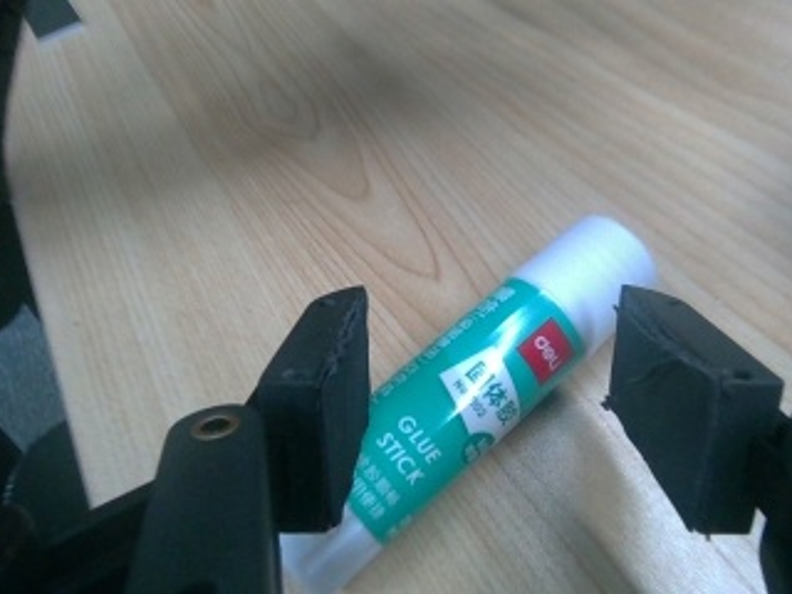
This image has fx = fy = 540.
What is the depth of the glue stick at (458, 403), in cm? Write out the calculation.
Real size ≈ 2.3 cm
Edges: (416, 357), (495, 442)
Apparent size = √((495 − 416)² + (442 − 357)²) = 116 px
Depth = focal length × real size / apparent size = 540 × 2.3 / 116 = 10.7 cm
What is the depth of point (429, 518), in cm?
11.3
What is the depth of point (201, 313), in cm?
14.9
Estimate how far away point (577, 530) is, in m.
0.109
